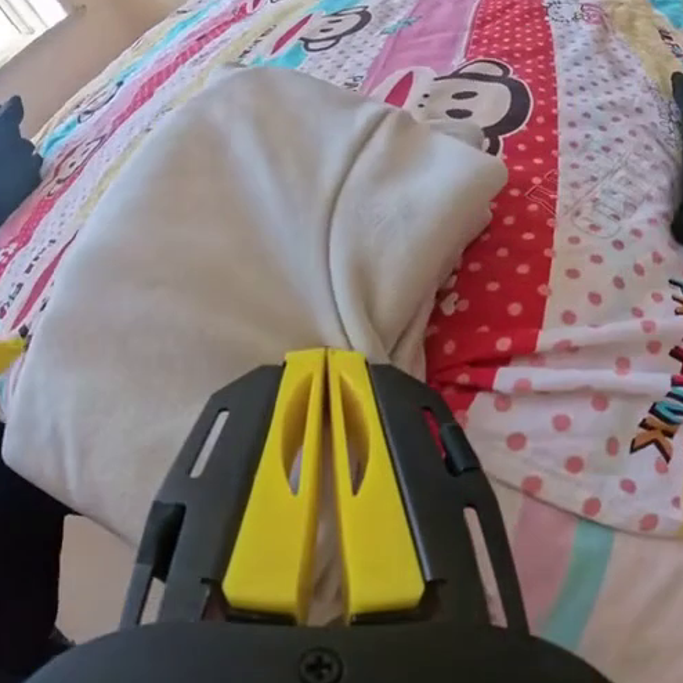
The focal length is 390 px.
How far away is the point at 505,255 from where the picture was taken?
0.741ft

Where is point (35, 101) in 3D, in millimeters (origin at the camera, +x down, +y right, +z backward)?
(-1050, -1272, -1158)

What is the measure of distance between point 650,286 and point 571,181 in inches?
4.09

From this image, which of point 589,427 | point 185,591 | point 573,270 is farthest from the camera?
point 573,270

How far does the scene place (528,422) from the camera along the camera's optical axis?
0.166m

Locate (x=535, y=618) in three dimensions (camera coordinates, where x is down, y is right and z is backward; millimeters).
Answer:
(121, 89, -134)

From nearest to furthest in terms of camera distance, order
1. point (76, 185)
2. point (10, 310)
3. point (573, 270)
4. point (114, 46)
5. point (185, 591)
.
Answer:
point (185, 591), point (573, 270), point (10, 310), point (76, 185), point (114, 46)

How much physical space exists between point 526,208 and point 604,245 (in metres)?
0.060

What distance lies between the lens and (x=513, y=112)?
0.307 meters

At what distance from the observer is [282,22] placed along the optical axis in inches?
24.18

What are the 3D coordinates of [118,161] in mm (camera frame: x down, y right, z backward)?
(-275, -328, -491)

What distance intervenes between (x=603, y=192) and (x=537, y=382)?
0.573 feet

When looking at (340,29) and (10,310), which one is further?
(340,29)

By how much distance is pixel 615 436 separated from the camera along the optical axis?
0.152 metres

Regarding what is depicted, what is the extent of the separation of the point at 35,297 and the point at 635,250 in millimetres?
567

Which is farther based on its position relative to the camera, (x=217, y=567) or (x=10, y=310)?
(x=10, y=310)

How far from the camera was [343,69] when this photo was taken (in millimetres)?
444

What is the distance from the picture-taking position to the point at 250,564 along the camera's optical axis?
0.060m

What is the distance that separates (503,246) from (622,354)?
99 millimetres

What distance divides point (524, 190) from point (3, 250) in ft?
2.524

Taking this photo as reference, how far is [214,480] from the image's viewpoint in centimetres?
7.4

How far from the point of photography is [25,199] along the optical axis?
62.9 centimetres
